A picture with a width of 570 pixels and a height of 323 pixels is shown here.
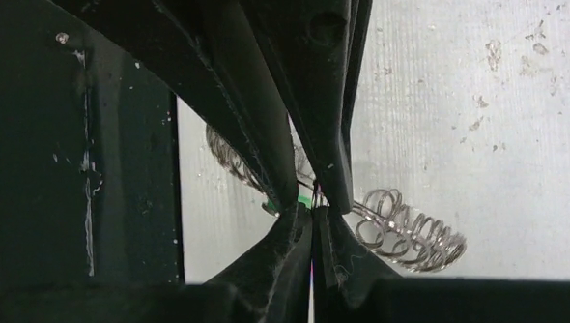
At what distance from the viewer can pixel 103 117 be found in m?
0.313

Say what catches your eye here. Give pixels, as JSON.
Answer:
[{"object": "green key", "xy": [304, 201]}]

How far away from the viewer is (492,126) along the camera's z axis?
0.920 feet

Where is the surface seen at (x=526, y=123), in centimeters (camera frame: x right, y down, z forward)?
(16.8, -2.7, 27.8)

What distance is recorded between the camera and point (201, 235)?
305mm

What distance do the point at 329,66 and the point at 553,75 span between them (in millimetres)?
255

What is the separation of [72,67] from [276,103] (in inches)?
9.83

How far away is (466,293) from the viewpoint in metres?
0.033

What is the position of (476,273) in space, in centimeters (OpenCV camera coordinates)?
(13.3, 7.8, 28.1)

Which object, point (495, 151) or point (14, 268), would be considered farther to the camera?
point (14, 268)

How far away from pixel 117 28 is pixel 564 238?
0.306m

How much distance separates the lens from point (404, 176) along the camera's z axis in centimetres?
28.7

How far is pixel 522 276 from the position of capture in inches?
10.91

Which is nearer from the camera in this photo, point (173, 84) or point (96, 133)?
point (173, 84)

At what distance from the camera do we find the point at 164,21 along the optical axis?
0.272 ft

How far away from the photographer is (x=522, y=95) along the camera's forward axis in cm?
27.8

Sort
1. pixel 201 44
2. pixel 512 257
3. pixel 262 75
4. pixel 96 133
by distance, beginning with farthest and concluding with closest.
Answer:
pixel 96 133
pixel 512 257
pixel 262 75
pixel 201 44
